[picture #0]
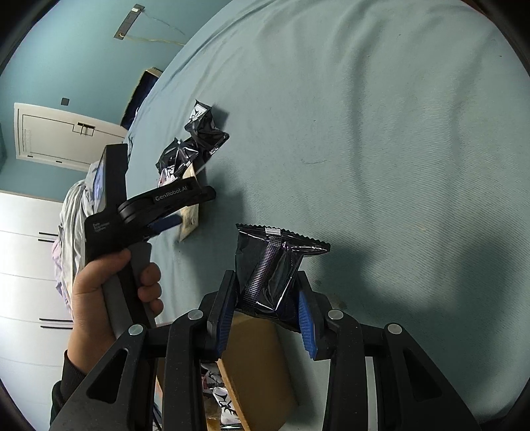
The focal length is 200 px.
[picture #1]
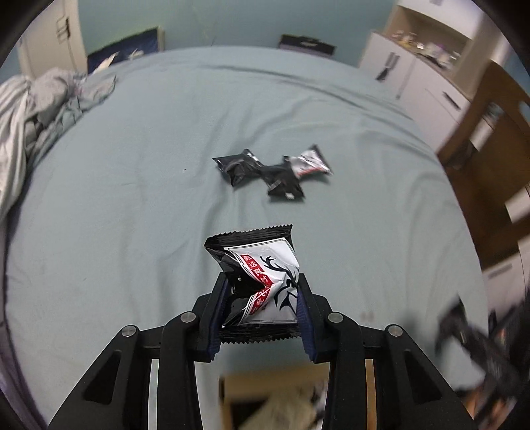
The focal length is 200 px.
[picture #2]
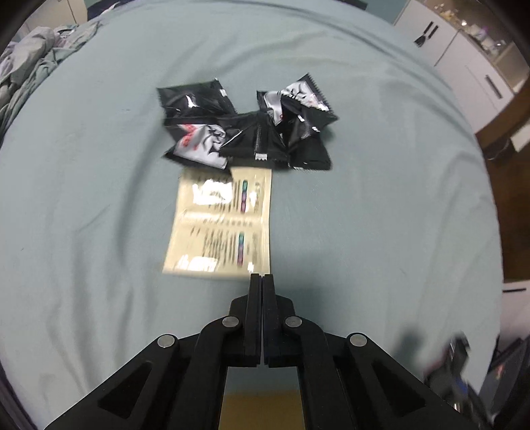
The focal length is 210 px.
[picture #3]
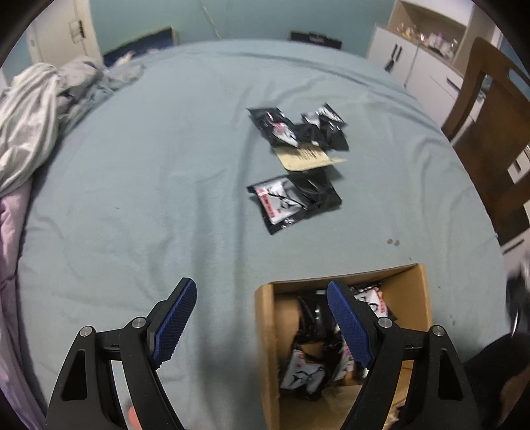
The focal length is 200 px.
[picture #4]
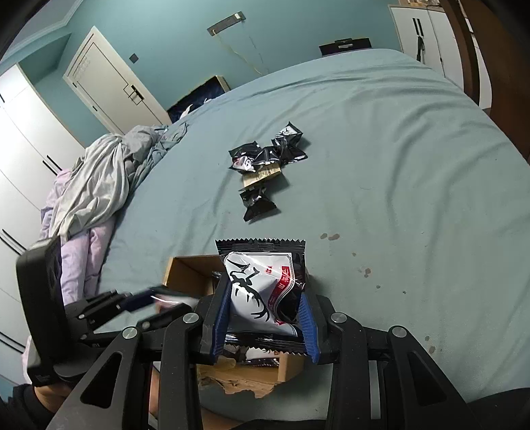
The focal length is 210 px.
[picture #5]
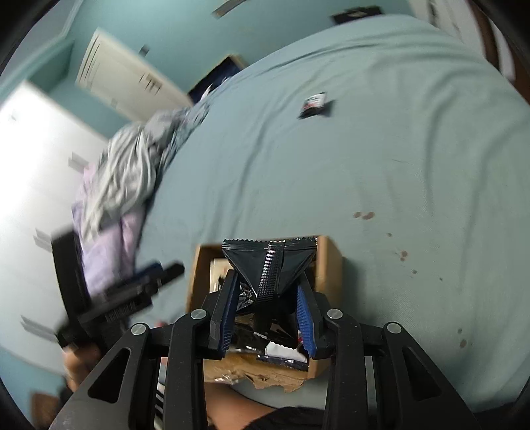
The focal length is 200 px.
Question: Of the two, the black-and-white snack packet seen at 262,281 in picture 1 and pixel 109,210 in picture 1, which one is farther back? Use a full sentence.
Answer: Comparing the black-and-white snack packet seen at 262,281 in picture 1 with pixel 109,210 in picture 1, the object at greater depth is pixel 109,210 in picture 1.

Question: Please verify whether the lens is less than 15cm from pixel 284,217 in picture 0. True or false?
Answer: False.

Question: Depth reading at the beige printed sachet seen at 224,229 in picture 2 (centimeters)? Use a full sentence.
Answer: From where the picture was taken, the beige printed sachet seen at 224,229 in picture 2 is about 16.2cm away.

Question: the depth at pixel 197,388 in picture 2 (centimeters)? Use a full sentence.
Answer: Pixel 197,388 in picture 2 sits 4.0cm from the camera.

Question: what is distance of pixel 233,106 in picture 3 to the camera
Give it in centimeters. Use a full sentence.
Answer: The estimated depth of pixel 233,106 in picture 3 from the camera is 34.7cm.

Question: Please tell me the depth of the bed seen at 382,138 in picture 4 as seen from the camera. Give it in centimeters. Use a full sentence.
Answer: The range from the camera to the bed seen at 382,138 in picture 4 is 32.0cm.

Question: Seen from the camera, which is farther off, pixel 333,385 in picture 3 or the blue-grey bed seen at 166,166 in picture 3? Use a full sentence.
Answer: Measured from the camera, the farther of pixel 333,385 in picture 3 and the blue-grey bed seen at 166,166 in picture 3 is the blue-grey bed seen at 166,166 in picture 3.

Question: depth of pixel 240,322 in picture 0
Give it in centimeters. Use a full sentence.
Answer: The image puts pixel 240,322 in picture 0 at a depth of 15.7cm.

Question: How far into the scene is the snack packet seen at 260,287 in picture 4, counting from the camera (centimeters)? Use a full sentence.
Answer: The distance from the camera to the snack packet seen at 260,287 in picture 4 is 9.5cm.

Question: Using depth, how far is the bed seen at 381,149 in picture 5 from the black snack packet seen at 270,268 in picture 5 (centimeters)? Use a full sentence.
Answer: The bed seen at 381,149 in picture 5 and the black snack packet seen at 270,268 in picture 5 sit about 24.6cm from each other.

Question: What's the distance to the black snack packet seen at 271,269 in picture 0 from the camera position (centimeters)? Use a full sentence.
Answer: The image puts the black snack packet seen at 271,269 in picture 0 at a depth of 10.2cm.

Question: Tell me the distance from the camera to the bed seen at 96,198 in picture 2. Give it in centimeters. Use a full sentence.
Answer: Looking through the camera, the bed seen at 96,198 in picture 2 is about 15.0cm away.

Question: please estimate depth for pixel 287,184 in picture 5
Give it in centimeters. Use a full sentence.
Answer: Measured from the camera, pixel 287,184 in picture 5 is 32.3cm away.

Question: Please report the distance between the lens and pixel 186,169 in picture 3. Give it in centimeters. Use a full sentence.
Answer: The depth of pixel 186,169 in picture 3 is 27.2cm.

